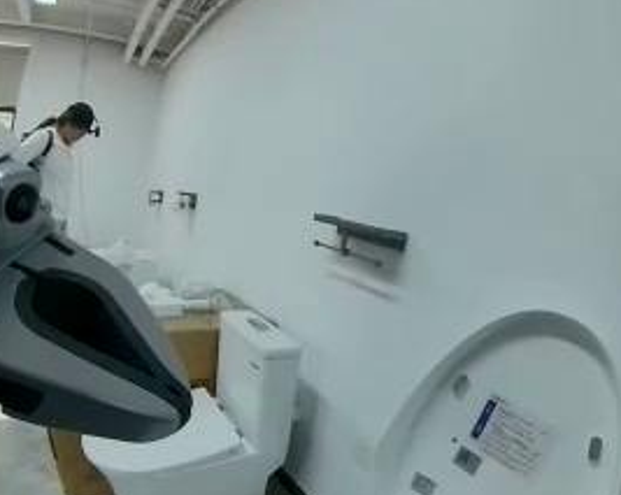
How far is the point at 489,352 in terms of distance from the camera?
56.5 centimetres

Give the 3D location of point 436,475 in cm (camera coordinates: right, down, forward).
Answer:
(23.5, 43.7, 55.5)

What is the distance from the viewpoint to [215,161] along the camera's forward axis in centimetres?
222.9

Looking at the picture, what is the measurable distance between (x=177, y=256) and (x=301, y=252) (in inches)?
68.64

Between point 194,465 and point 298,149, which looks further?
point 298,149

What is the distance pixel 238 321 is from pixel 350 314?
370 millimetres

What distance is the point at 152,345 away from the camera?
16.1 centimetres

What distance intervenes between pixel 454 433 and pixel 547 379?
0.21m

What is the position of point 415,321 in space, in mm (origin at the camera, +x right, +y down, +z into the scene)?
(259, 180, 843)

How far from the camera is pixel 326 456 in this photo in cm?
106.5

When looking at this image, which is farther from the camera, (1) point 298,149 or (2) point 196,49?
(2) point 196,49

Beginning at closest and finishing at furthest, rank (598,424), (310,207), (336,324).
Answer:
(598,424) → (336,324) → (310,207)

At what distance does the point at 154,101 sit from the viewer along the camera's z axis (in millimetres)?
4268

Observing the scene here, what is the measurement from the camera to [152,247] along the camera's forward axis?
3.66 meters

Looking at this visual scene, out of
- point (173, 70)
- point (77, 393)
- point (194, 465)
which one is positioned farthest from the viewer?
point (173, 70)

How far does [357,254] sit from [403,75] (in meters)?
0.54

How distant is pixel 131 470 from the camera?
0.79m

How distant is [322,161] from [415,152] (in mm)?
417

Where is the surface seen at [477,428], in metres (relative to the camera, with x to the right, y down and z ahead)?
(0.302, 0.323, 0.532)

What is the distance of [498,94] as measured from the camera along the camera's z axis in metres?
0.75

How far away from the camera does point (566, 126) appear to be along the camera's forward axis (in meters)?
0.61

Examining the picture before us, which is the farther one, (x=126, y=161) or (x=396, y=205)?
(x=126, y=161)

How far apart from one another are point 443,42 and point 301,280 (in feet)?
2.86
